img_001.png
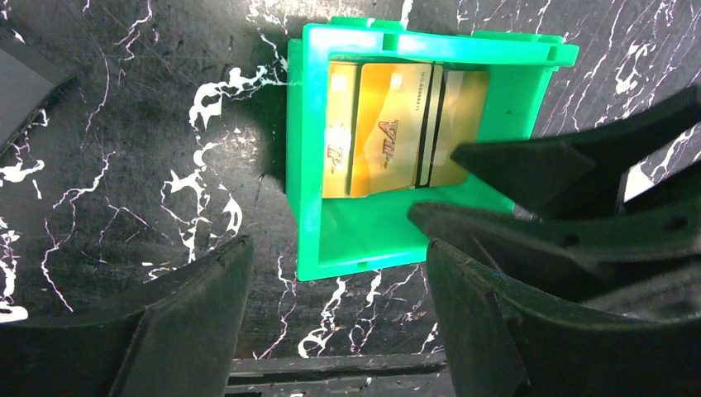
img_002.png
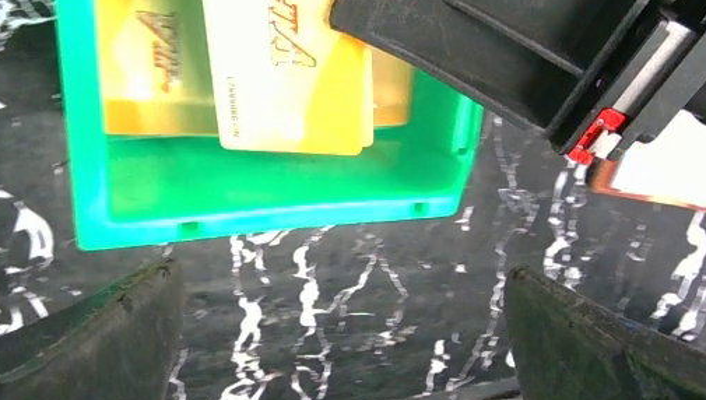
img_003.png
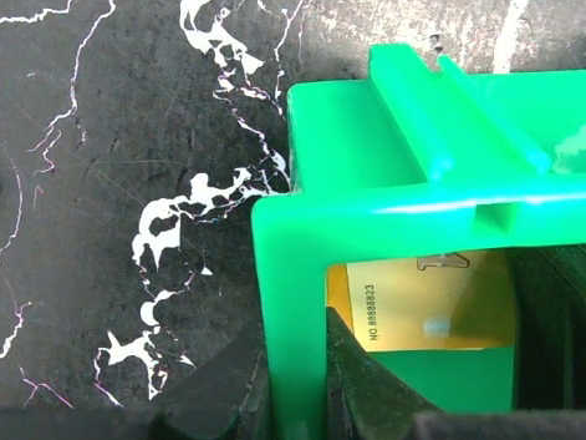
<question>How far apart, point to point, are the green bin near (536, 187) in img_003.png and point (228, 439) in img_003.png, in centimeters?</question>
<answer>~5.4 cm</answer>
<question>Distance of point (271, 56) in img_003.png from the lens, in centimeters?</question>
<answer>~17.9 cm</answer>
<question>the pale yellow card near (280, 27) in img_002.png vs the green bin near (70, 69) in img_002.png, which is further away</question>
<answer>the pale yellow card</answer>
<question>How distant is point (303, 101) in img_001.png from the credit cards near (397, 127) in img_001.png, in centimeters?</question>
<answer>~9.9 cm</answer>
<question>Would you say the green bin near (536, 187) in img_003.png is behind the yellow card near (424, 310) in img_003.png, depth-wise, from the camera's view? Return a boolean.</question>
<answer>false</answer>
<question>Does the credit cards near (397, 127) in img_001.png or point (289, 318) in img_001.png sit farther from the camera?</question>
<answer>point (289, 318) in img_001.png</answer>
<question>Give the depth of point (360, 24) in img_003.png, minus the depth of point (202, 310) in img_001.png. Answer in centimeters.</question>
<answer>7.8 cm</answer>
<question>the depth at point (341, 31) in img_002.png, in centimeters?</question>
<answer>~19.5 cm</answer>
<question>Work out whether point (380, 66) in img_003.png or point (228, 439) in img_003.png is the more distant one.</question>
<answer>point (380, 66) in img_003.png</answer>
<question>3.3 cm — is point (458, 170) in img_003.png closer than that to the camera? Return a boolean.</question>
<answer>false</answer>
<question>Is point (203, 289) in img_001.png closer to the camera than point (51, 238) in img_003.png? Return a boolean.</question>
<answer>true</answer>
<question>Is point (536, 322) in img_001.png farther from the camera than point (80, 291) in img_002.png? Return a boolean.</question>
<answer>false</answer>
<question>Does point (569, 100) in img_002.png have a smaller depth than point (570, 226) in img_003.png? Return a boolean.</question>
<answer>false</answer>
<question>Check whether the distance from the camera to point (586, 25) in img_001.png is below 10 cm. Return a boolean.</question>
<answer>false</answer>
